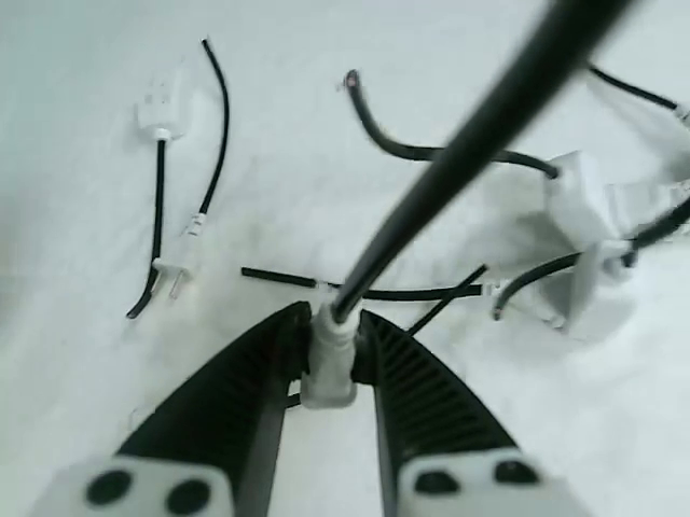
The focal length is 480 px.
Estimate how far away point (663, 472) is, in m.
0.198
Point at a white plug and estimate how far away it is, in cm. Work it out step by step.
Location: (328, 372)
Endpoints: (308, 354), (353, 357)
Size in the image = sqrt((353 - 308)^2 + (357 - 354)^2) = 45 px
True size: about 1.2 cm
Depth = focal length * true size / size in the image = 480 * 1.2 / 45 = 12.8 cm
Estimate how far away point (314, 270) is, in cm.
26.6
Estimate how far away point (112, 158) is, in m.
0.331
